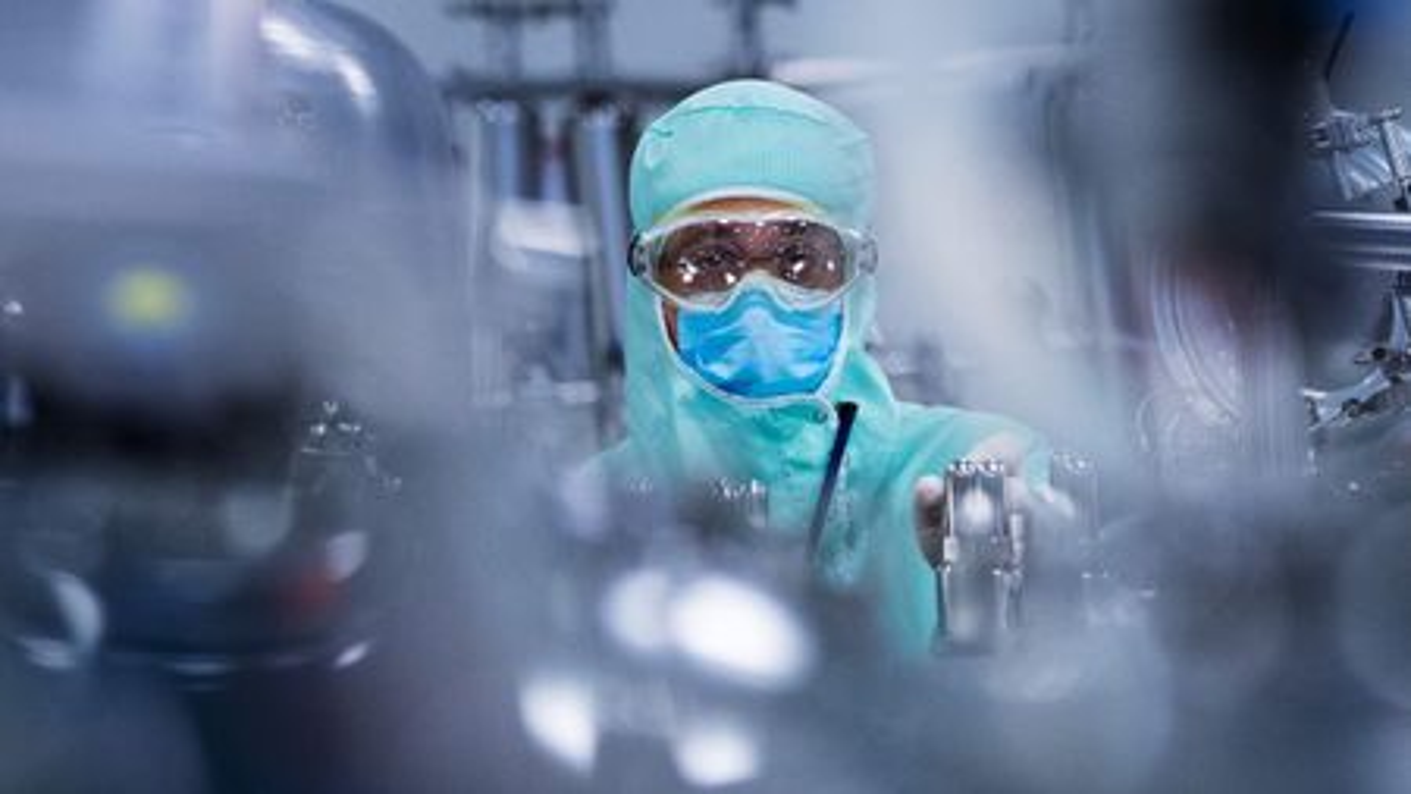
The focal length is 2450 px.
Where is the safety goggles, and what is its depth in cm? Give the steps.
Location: (750, 252)
Edges: (631, 258), (876, 258)
Size in pixels = 876 - 631 = 245 px
Actual size ~ 16.6 cm
Distance = focal length * actual size / size in pixels = 2450 * 16.6 / 245 = 166.0 cm
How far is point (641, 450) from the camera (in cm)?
167.9
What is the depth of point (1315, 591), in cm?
170.4
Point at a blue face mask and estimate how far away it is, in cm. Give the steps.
Location: (760, 346)
Edges: (678, 343), (835, 346)
Size in pixels = sqrt((835 - 678)**2 + (346 - 343)**2) = 157 px
Actual size ~ 10.6 cm
Distance = focal length * actual size / size in pixels = 2450 * 10.6 / 157 = 165.4 cm
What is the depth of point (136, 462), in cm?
164.7
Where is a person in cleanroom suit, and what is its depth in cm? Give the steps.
Location: (779, 340)
Edges: (685, 101), (910, 648)
Size in pixels = sqrt((910 - 685)**2 + (648 - 101)**2) = 591 px
Actual size ~ 40.1 cm
Distance = focal length * actual size / size in pixels = 2450 * 40.1 / 591 = 166.2 cm
